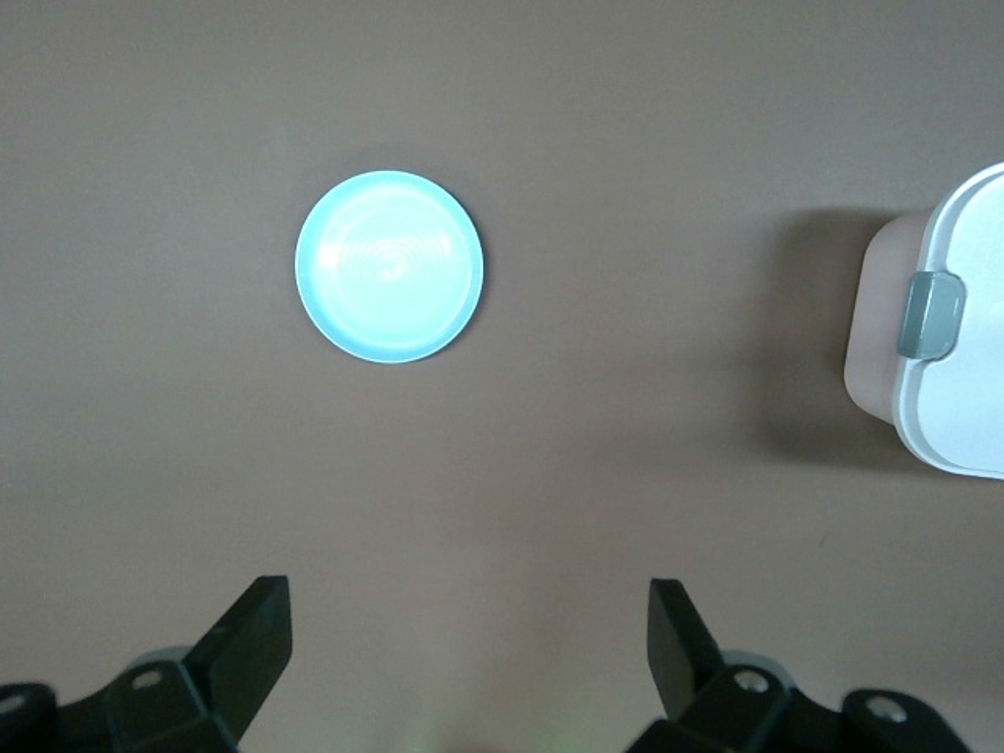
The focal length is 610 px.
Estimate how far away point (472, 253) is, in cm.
59.5
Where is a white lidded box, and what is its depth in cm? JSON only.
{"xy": [957, 338], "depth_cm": 44.9}
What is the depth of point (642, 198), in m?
0.595
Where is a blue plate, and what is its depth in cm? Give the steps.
Pixel: (389, 269)
Endpoints: (389, 171), (389, 363)
Size in pixels = 363 - 171 = 192 px
Physical size ≈ 18.6 cm
Distance from the camera = focal length * physical size / size in pixels = 610 * 18.6 / 192 = 59.1 cm
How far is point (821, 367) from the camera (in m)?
0.615
